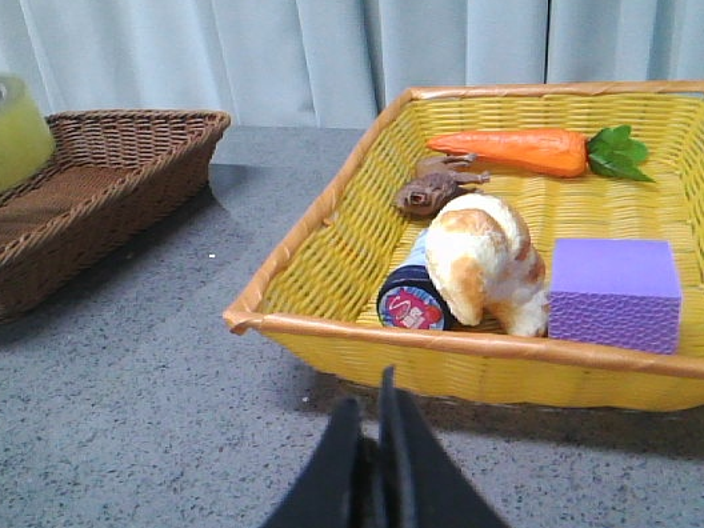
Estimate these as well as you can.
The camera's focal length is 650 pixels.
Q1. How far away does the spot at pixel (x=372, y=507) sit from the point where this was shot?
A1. Around 95 millimeters.

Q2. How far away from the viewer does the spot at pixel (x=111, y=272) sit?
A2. Around 534 millimeters.

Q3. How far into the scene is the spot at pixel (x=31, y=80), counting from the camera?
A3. Around 976 millimeters.

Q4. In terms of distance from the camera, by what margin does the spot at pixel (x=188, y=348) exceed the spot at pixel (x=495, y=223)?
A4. Around 80 millimeters.

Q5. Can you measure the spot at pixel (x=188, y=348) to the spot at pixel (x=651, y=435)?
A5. Around 279 millimeters.

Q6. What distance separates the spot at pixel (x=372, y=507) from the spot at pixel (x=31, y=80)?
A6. Around 1043 millimeters.

